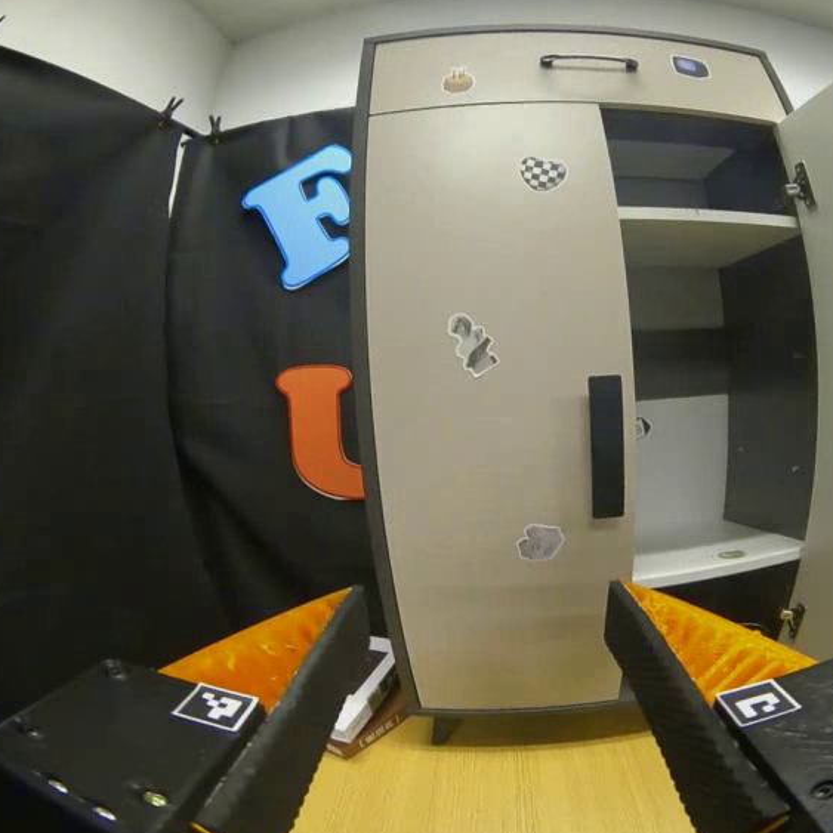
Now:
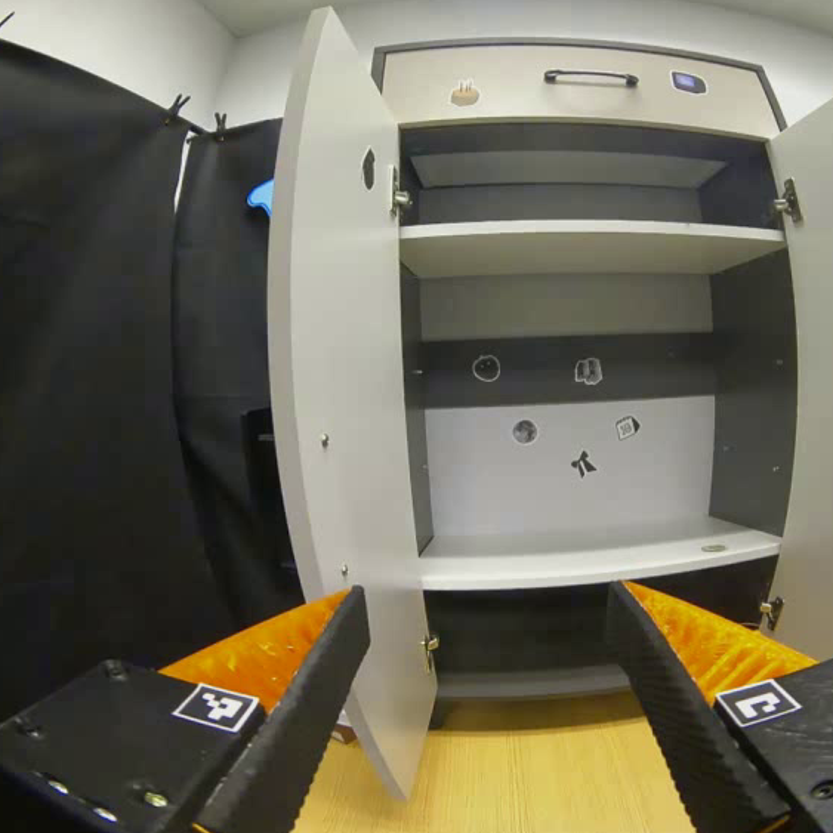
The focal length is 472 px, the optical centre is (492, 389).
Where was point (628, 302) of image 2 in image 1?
[641, 305]
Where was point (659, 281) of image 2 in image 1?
[670, 285]
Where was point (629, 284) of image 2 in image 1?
[642, 288]
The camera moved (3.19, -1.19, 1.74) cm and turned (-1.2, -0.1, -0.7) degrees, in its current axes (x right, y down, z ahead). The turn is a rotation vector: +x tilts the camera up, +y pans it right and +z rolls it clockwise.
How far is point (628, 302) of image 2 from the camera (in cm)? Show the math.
Same point in image 1: (641, 305)
Lens distortion: too large to triangulate
Estimated depth ~ 70.3 cm
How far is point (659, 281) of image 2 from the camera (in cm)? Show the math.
Same point in image 1: (670, 285)
Lens distortion: too large to triangulate
Estimated depth ~ 69.9 cm
